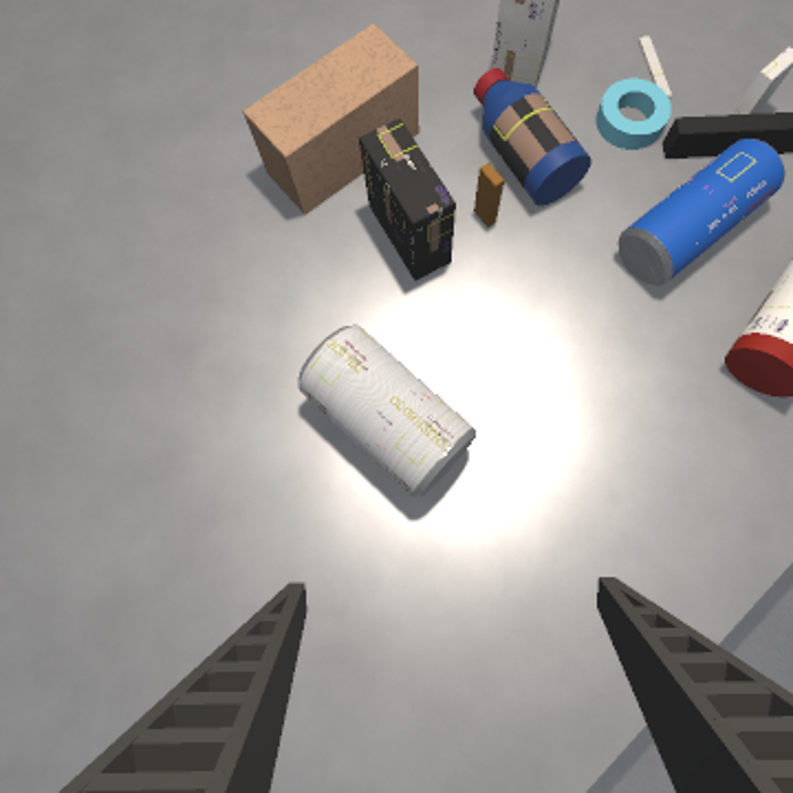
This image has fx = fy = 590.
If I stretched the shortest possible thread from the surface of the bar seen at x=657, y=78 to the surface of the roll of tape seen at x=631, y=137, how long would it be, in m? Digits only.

0.007

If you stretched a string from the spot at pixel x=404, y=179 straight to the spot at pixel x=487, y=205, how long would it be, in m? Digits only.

0.091

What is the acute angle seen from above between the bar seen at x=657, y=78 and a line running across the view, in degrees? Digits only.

80

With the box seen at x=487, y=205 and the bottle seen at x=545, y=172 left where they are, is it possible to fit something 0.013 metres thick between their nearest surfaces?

Yes.

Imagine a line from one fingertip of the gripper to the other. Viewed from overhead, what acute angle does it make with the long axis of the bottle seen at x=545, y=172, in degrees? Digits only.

61

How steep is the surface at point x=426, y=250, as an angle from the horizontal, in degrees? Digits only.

90

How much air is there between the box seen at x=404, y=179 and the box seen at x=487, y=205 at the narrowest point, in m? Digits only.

0.042

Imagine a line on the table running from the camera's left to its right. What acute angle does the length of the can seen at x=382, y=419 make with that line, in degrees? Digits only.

44

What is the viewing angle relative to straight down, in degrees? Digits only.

16

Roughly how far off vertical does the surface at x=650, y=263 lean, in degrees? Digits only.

1

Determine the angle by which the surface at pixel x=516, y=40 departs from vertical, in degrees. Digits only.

0

